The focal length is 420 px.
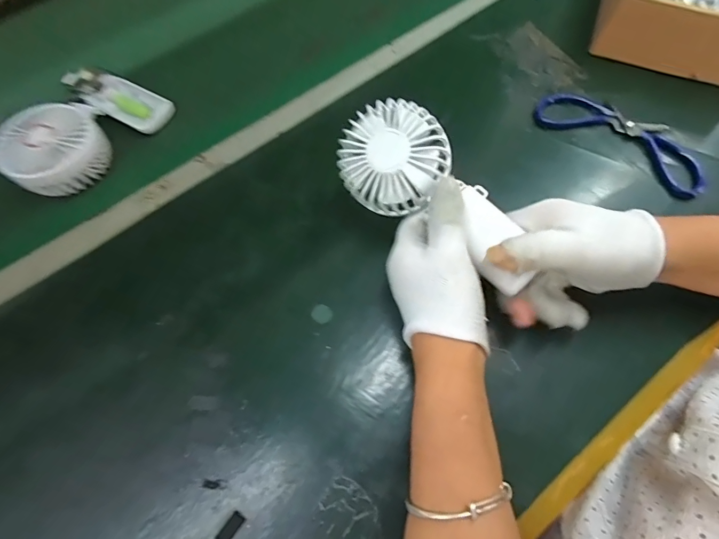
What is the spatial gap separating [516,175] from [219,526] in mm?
394

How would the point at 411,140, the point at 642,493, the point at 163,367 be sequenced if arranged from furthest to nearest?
the point at 163,367 > the point at 411,140 > the point at 642,493

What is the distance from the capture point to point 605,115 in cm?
41.0

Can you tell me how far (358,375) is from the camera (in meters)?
0.334

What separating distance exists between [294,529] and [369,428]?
85 millimetres

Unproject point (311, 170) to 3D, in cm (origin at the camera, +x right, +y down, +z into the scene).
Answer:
(-4.5, -9.6, 40.8)

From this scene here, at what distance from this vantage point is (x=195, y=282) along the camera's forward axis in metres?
0.376

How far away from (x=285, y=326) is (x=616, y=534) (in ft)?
0.874

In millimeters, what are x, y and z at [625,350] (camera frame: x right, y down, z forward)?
(224, 68, 337)

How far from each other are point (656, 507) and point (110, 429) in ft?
1.220

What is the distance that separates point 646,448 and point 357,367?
0.760ft

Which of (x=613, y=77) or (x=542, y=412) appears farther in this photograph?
(x=613, y=77)

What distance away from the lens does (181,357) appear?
13.79 inches

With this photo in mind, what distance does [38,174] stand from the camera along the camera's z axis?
1.299 feet

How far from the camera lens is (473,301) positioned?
275 mm

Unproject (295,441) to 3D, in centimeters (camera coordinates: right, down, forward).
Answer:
(-4.7, 13.1, 31.9)

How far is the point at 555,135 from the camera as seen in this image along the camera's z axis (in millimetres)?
410

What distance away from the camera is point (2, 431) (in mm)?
331

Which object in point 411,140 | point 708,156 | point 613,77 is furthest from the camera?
point 613,77

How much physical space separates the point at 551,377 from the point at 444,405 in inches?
5.12

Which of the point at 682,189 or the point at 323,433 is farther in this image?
the point at 682,189

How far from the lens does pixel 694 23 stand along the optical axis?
0.381m

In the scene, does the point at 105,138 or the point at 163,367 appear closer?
the point at 163,367
